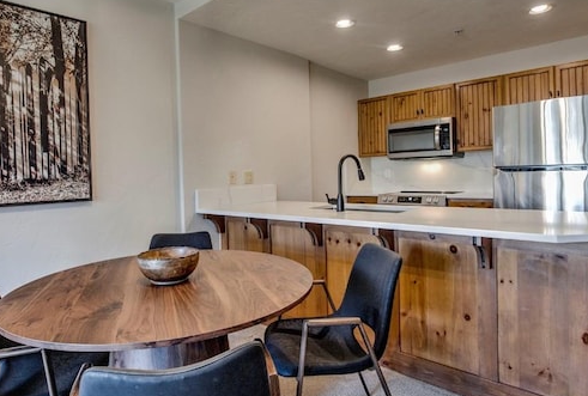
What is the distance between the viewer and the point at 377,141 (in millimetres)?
5070

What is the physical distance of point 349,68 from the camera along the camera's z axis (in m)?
4.72

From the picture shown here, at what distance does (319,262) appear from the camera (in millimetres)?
2668

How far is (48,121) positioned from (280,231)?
5.59 feet

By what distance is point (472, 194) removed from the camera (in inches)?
176

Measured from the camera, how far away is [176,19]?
305 centimetres

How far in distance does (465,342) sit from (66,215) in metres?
2.50

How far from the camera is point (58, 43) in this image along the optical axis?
2372mm

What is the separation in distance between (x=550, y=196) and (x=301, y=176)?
7.45 feet

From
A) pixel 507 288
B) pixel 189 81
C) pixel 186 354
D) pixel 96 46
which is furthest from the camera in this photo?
pixel 189 81

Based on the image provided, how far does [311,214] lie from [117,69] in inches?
68.9

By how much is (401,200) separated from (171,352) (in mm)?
3640

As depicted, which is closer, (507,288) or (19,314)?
(19,314)

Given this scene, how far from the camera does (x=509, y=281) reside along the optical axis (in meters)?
1.91

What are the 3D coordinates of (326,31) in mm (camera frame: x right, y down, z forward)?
(288, -1507, 3424)

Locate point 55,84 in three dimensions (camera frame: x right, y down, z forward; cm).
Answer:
(-152, -73, 236)

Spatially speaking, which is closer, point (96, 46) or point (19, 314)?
point (19, 314)

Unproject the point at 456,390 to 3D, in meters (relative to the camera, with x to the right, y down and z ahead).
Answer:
(0.85, 1.01, 2.09)

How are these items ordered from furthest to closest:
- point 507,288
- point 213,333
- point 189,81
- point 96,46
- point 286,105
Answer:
point 286,105 → point 189,81 → point 96,46 → point 507,288 → point 213,333

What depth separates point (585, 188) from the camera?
318 cm

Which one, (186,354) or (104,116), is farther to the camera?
(104,116)

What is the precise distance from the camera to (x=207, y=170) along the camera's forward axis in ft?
10.8

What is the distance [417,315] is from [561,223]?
0.87m
